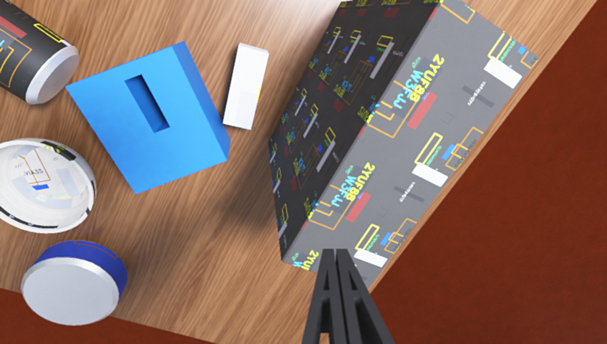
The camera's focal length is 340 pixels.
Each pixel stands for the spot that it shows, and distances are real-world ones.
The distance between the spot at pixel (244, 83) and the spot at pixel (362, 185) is 0.159 metres.
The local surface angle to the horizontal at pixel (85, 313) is 0°.
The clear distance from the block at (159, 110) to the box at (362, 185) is 0.035 metres.
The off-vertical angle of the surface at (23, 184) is 38°.
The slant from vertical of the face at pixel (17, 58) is 73°.
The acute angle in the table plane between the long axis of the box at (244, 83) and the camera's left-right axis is 74°.
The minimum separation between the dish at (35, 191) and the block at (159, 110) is 0.034 metres.
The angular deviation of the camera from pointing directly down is 26°.
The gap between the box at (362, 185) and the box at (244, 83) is 0.023 metres.
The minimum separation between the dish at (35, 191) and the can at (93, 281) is 0.030 metres.
